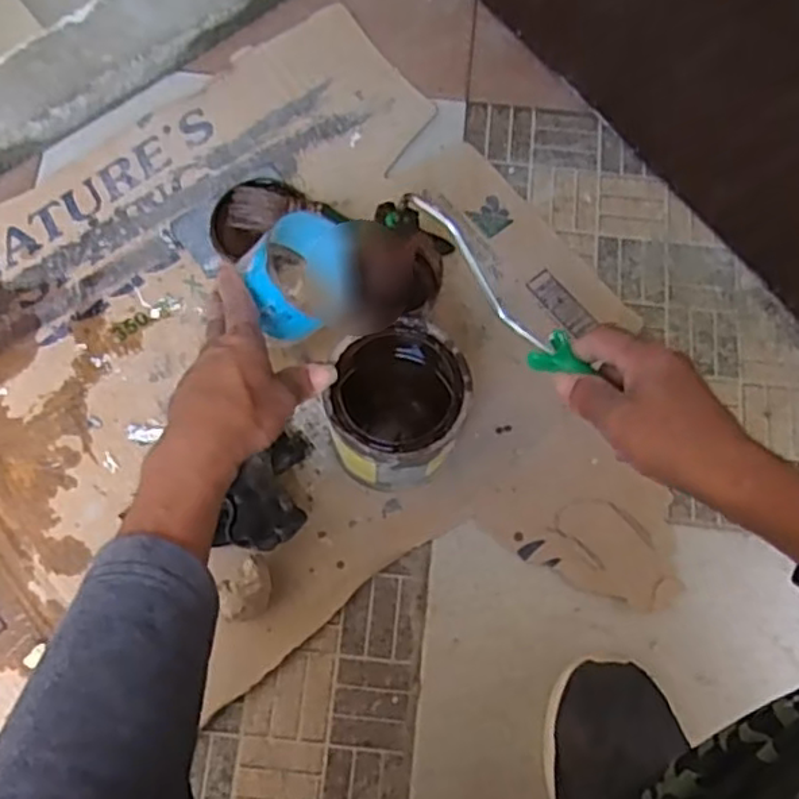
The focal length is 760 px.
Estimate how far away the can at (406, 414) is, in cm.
59.4
